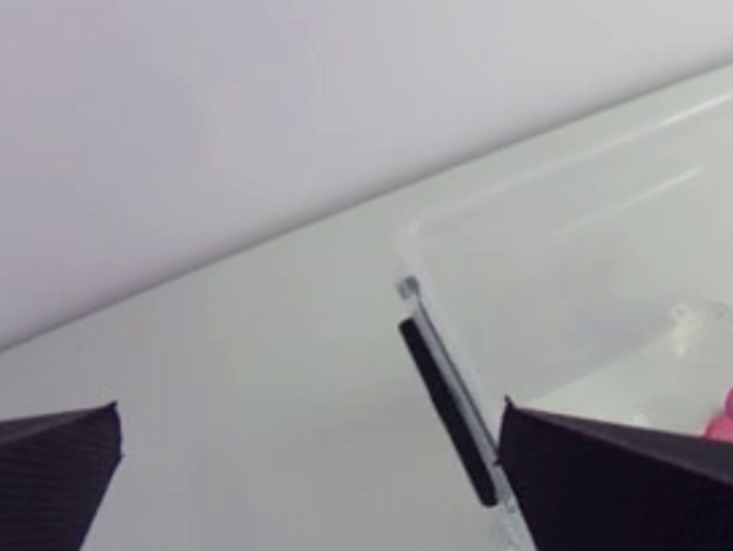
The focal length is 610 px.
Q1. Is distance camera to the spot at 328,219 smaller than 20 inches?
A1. No.

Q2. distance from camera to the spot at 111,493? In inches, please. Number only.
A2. 17.0

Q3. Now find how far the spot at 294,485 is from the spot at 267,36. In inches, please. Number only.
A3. 13.9

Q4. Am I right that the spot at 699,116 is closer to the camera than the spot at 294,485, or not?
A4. Yes.

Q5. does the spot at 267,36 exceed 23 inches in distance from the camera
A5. No.

